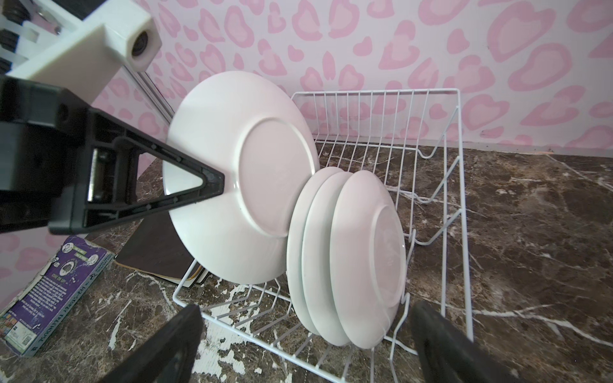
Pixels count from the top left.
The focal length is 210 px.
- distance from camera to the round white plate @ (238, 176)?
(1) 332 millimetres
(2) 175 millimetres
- 2
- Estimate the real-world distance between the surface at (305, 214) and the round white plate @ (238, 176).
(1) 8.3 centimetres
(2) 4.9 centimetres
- 1
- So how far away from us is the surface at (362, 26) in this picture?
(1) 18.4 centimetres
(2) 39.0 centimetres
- 2
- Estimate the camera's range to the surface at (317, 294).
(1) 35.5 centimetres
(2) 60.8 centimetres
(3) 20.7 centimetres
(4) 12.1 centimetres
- 3
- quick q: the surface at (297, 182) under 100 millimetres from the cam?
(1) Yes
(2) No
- 2
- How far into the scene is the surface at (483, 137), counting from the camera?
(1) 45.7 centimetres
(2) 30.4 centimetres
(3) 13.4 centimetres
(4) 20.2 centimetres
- 1
